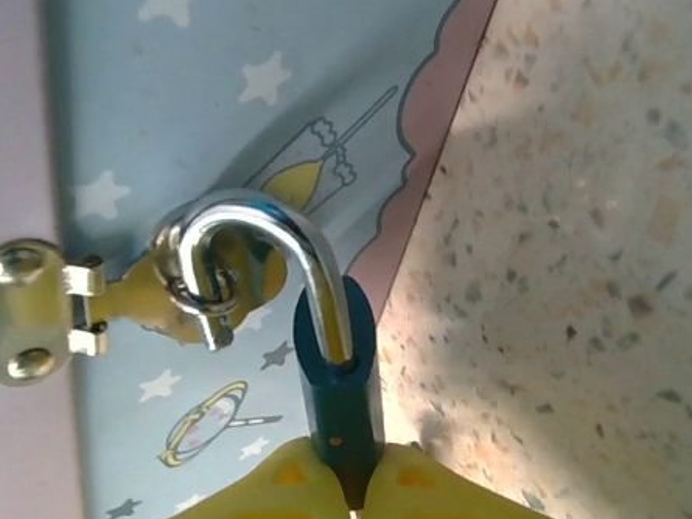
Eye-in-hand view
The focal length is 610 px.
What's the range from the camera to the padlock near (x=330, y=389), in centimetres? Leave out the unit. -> 7.9
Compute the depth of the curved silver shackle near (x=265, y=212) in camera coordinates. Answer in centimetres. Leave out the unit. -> 7.3
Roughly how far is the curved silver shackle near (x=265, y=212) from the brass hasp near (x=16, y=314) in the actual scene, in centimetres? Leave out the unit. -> 3.2
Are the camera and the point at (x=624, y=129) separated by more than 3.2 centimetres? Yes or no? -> yes
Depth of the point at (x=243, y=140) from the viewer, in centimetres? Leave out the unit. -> 7.6
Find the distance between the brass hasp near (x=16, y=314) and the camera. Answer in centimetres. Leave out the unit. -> 7.2
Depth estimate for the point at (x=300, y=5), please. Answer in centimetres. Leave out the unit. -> 6.8
